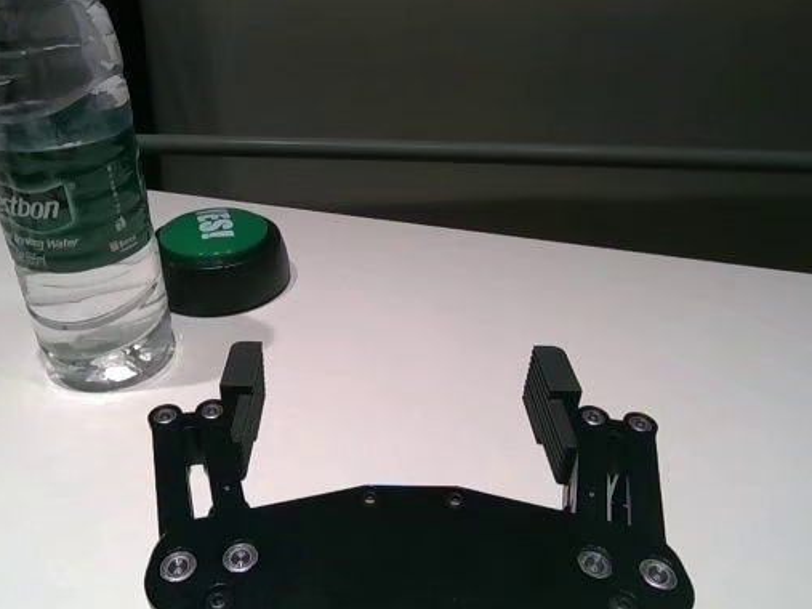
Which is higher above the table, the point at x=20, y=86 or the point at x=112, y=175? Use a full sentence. The one that's higher is the point at x=20, y=86.
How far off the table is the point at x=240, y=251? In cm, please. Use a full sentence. Relative to the table, the height of the point at x=240, y=251 is 3 centimeters.
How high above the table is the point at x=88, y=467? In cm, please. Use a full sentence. The point at x=88, y=467 is 0 centimeters above the table.
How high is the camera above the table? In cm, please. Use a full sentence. The camera is 19 centimeters above the table.
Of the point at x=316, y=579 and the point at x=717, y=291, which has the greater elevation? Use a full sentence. Of the point at x=316, y=579 and the point at x=717, y=291, the point at x=316, y=579 is higher.
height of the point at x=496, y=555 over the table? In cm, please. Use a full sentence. Measured up from the table, the point at x=496, y=555 is at 10 centimeters.
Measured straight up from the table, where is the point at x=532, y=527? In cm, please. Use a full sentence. Relative to the table, the height of the point at x=532, y=527 is 10 centimeters.
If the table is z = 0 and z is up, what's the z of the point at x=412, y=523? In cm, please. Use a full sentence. The point at x=412, y=523 is 10 centimeters above the table.
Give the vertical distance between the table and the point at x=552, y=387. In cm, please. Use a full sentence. The point at x=552, y=387 is 9 centimeters above the table.
